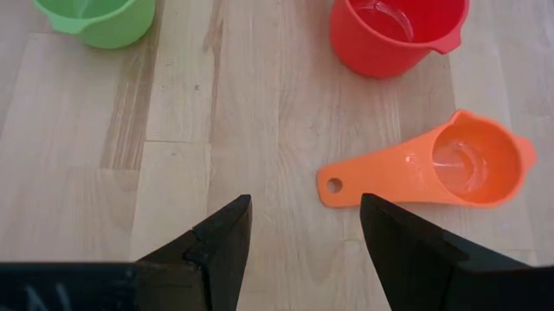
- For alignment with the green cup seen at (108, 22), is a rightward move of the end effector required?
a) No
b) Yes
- a) No
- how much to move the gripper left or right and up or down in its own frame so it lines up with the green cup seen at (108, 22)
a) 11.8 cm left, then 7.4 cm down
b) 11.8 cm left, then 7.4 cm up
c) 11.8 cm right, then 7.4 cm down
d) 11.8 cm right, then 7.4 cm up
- b) 11.8 cm left, then 7.4 cm up
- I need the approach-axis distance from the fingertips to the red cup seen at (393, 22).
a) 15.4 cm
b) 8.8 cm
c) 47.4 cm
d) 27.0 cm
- a) 15.4 cm
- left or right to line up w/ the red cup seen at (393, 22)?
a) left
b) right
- b) right
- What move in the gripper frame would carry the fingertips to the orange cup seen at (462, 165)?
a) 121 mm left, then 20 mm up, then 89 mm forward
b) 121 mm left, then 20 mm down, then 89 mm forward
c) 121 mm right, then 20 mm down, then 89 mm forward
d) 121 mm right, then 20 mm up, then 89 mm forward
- c) 121 mm right, then 20 mm down, then 89 mm forward
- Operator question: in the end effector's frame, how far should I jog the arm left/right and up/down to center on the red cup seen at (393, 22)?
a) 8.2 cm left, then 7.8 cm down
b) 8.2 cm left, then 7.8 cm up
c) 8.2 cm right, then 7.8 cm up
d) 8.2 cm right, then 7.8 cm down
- c) 8.2 cm right, then 7.8 cm up
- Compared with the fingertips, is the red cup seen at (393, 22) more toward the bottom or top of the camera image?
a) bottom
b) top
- b) top
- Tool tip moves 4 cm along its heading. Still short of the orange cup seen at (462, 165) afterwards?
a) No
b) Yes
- b) Yes
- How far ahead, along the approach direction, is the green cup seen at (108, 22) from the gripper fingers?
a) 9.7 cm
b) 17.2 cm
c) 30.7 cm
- a) 9.7 cm
